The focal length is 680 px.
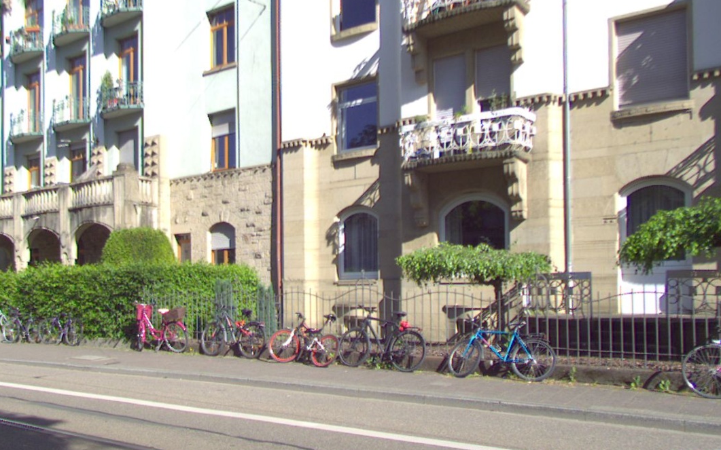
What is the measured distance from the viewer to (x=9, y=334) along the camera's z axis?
58.3 ft

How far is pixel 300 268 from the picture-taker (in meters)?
20.3

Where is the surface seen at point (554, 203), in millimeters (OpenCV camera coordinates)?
(4374, -436, 16808)

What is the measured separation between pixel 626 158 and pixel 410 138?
196 inches

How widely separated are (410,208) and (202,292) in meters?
5.91

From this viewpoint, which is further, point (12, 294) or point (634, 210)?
point (12, 294)

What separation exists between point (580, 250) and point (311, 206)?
750 cm

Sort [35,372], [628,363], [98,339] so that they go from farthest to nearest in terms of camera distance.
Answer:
[98,339], [35,372], [628,363]

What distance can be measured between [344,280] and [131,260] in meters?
6.28

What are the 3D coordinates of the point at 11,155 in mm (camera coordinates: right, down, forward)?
(-15234, -3066, 27922)

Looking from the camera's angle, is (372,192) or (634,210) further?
(372,192)

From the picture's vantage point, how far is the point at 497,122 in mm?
16593

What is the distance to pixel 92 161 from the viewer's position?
81.7 ft

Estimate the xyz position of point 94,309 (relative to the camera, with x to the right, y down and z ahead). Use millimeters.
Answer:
(-6746, 2063, 16334)

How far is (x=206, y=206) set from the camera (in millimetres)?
22566

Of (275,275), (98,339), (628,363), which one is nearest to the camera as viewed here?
(628,363)

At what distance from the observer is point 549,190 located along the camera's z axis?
55.2 feet

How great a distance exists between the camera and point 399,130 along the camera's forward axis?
17627 mm

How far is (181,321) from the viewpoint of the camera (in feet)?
47.2

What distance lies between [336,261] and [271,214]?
9.00 ft

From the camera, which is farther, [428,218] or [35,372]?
[428,218]

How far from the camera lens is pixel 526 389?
995 centimetres

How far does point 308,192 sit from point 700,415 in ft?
44.5
